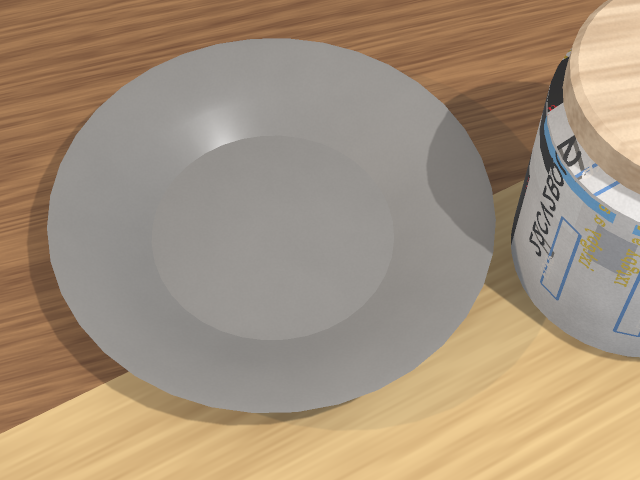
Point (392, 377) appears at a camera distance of 15.0 inches.
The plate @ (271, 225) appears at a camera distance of 16.8 inches.
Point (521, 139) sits 17.9 inches from the camera.
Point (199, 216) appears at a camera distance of 16.9 inches.
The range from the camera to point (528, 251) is 15.7 inches.
